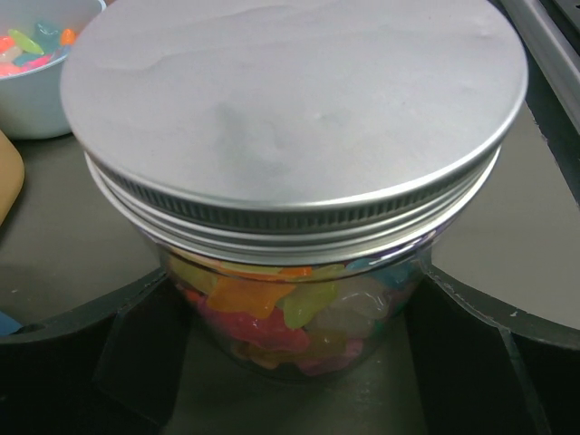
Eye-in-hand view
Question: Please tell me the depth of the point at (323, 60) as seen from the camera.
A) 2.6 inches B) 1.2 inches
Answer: A

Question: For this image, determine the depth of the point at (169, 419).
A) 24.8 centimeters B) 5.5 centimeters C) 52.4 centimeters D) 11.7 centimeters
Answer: D

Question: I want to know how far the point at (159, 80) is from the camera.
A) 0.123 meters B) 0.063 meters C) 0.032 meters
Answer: B

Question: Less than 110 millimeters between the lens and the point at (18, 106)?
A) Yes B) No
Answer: B

